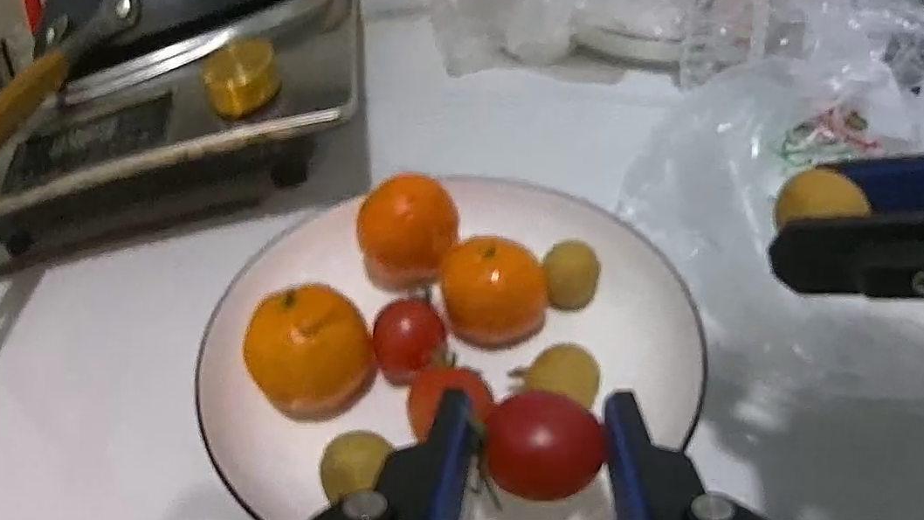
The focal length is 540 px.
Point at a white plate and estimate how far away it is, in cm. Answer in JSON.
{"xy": [643, 330], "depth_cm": 19.8}
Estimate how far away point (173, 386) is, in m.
0.186
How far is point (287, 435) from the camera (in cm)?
16.4
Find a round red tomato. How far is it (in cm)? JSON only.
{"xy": [546, 449], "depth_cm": 10.6}
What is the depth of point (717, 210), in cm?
21.9
